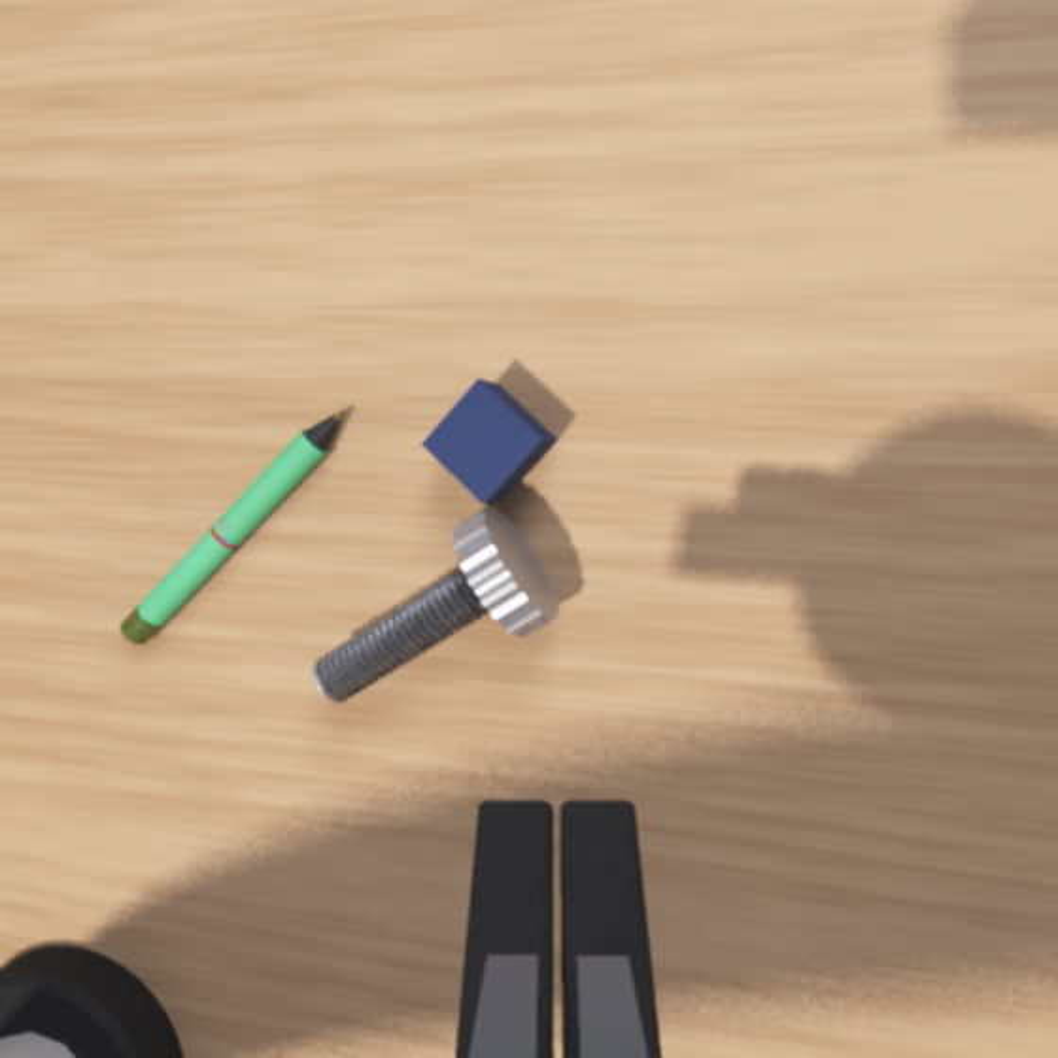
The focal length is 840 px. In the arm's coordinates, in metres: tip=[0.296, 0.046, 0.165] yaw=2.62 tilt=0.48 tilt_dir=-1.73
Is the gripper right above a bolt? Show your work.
Bolt: at (448, 607)
Spot straight below the gripper: (639, 618)
Error right in the picture ≈ -0.053 m
Error up in the picture ≈ 0.006 m
Picture right, in the arm's axes = (cos(yaw), sin(yaw)) = (cos(2.62), sin(2.62)) = (-0.867, 0.498)
Picture up, in the arm's axes = (-sin(yaw), cos(yaw)) = (-0.498, -0.867)
Move = error right × picture right + error up × picture up = -0.053 × (-0.867, 0.498) + 0.006 × (-0.498, -0.867) = (0.043, -0.032) m
Target = tip + move = (0.296, 0.046) + (0.043, -0.032) = (0.339, 0.014) m
Length of the move = √(0.043² + (-0.032)²) = 0.054 m
Lined up (within 0.02 m)? 0.054 ≥ 0.02, so no
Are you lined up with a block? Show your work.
Block: at (488, 441)
Spot straight below the gripper: (639, 618)
Error right in the picture ≈ -0.040 m
Error up in the picture ≈ 0.053 m
Picture right, in the arm's axes = (cos(yaw), sin(yaw)) = (cos(2.62), sin(2.62)) = (-0.867, 0.498)
Picture up, in the arm's axes = (-sin(yaw), cos(yaw)) = (-0.498, -0.867)
Move = error right × picture right + error up × picture up = -0.040 × (-0.867, 0.498) + 0.053 × (-0.498, -0.867) = (0.008, -0.066) m
Target = tip + move = (0.296, 0.046) + (0.008, -0.066) = (0.304, -0.020) m
Length of the move = √(0.008² + (-0.066)²) = 0.066 m
Lined up (within 0.02 m)? 0.066 ≥ 0.02, so no
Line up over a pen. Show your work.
Pen: at (231, 529)
Spot straight below the gripper: (639, 618)
Error right in the picture ≈ -0.130 m
Error up in the picture ≈ 0.027 m
Picture right, in the arm's axes = (cos(yaw), sin(yaw)) = (cos(2.62), sin(2.62)) = (-0.867, 0.498)
Picture up, in the arm's axes = (-sin(yaw), cos(yaw)) = (-0.498, -0.867)
Move = error right × picture right + error up × picture up = -0.130 × (-0.867, 0.498) + 0.027 × (-0.498, -0.867) = (0.099, -0.088) m
Target = tip + move = (0.296, 0.046) + (0.099, -0.088) = (0.395, -0.042) m
Length of the move = √(0.099² + (-0.088)²) = 0.132 m
Lined up already (within 0.02 m)? 0.132 ≥ 0.02, so no
